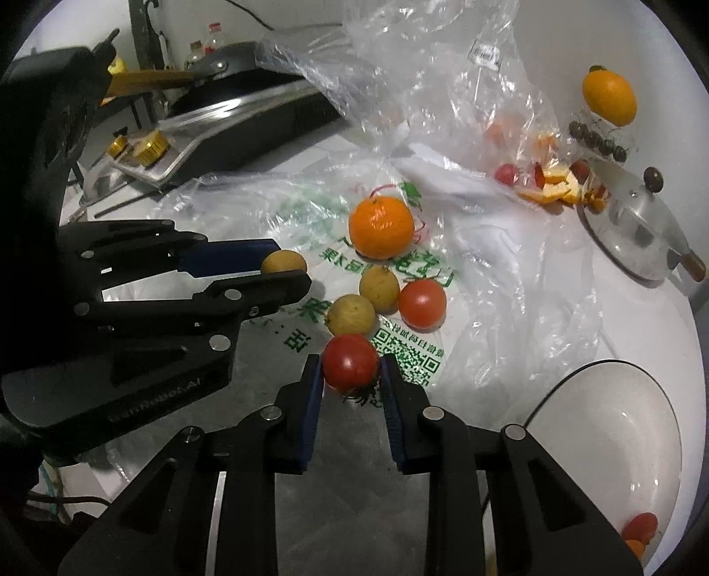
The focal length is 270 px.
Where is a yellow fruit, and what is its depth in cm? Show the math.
Position in the image: (377, 285)
Edges: (365, 271), (396, 304)
Apparent size = sqrt((396 - 365)^2 + (304 - 271)^2) = 45 px
Real size: about 2.6 cm
Distance from the camera = focal length * real size / apparent size = 270 * 2.6 / 45 = 15.6 cm
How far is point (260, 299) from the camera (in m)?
0.109
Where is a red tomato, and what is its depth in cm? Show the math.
Position in the image: (422, 298)
Edges: (418, 280), (427, 329)
Apparent size = sqrt((427 - 418)^2 + (329 - 280)^2) = 50 px
Real size: about 2.8 cm
Distance from the camera = focal length * real size / apparent size = 270 * 2.8 / 50 = 15.1 cm
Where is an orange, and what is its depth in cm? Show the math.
Position in the image: (382, 223)
Edges: (348, 228), (414, 228)
Apparent size = 414 - 348 = 66 px
Real size: about 4.3 cm
Distance from the camera = focal length * real size / apparent size = 270 * 4.3 / 66 = 17.6 cm
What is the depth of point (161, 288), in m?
0.175
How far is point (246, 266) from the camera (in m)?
0.146
